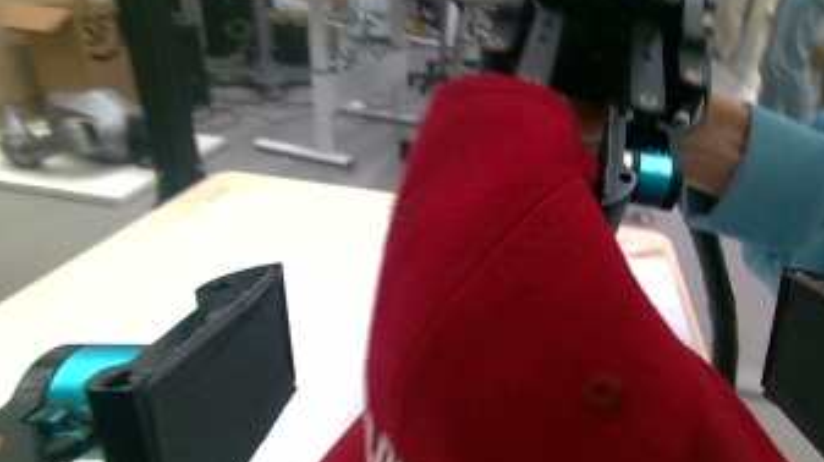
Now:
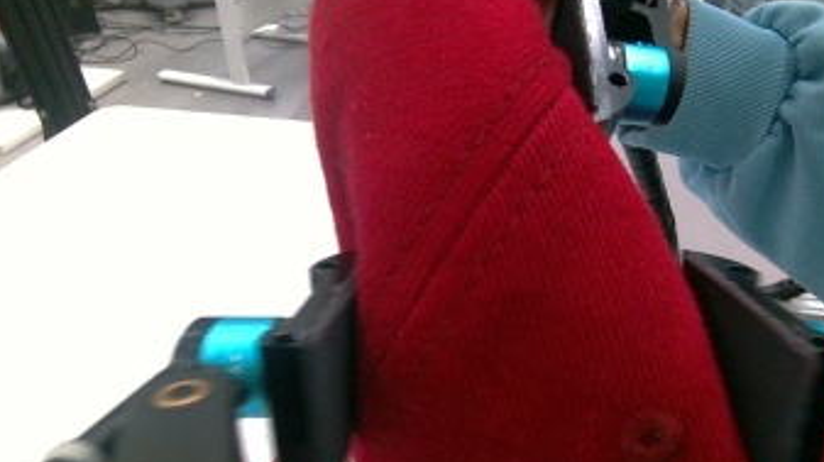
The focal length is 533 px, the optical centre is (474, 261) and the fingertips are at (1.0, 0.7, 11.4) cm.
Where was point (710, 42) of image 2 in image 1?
[770, 145]
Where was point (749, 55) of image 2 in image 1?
[806, 156]
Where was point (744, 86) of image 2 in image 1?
[802, 183]
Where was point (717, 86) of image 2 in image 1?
[776, 182]
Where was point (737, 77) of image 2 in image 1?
[795, 174]
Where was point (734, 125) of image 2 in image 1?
[793, 216]
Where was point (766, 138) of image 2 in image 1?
out of view
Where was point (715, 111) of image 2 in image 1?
[774, 203]
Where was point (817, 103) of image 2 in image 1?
out of view
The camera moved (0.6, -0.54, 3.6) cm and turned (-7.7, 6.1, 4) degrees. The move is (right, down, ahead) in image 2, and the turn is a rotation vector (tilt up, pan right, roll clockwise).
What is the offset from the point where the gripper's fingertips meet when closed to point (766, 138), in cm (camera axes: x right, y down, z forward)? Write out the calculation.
Same point in image 1: out of view, so can't triangulate
Depth ≈ 23.8 cm
Right of the camera ≈ 13.2 cm
Down from the camera ≈ -5.6 cm
From the fingertips = (right, down, depth) - fingertips = (13.2, -5.6, 23.8) - (1.0, 0.7, 11.4) = (12.2, -6.3, 12.4) cm
Would closing now pinch that exact spot? no
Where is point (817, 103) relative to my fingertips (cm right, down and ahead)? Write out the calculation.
Same point in image 1: out of view, so can't triangulate
Depth ≈ 22.3 cm
Right of the camera ≈ 14.5 cm
Down from the camera ≈ -6.7 cm
From the fingertips = (right, down, depth) - fingertips = (14.5, -6.7, 22.3) - (1.0, 0.7, 11.4) = (13.5, -7.4, 10.9) cm
Would closing now pinch that exact spot? no
